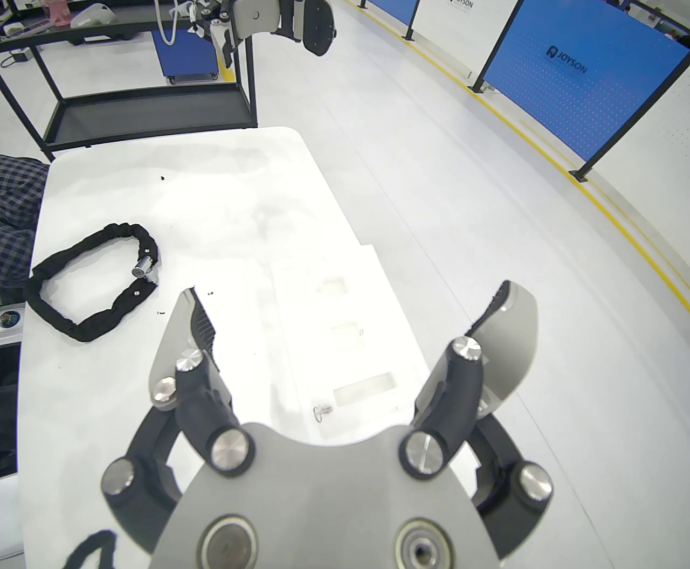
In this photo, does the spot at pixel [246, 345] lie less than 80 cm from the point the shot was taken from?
yes

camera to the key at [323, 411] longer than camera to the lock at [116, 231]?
no

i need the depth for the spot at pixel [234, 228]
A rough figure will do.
The depth of the spot at pixel [234, 228] is 52 cm.

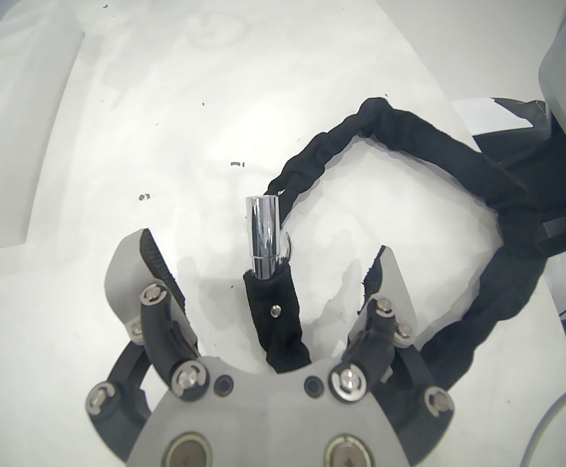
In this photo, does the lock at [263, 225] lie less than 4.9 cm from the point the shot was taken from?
no

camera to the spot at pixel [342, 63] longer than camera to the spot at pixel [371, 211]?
yes

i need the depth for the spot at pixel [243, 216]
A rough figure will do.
The depth of the spot at pixel [243, 216] is 16 cm.

